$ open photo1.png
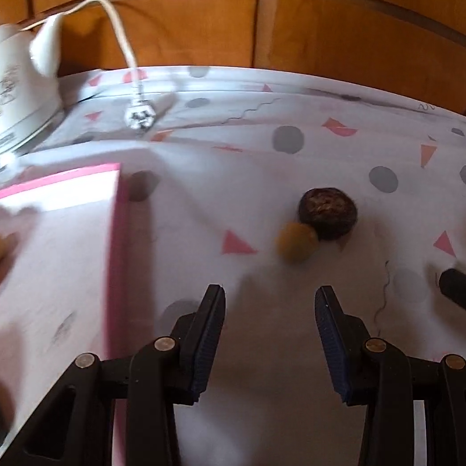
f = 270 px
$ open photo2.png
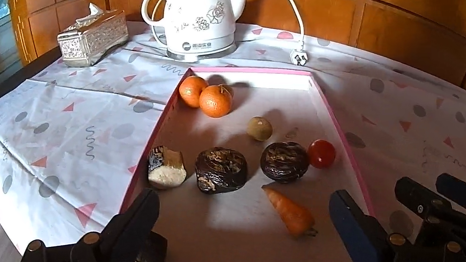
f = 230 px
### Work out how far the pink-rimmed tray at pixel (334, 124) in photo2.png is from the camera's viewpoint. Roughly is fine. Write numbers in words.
two hundred thirty-two millimetres

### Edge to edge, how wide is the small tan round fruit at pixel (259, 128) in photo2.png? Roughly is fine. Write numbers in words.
twenty-eight millimetres

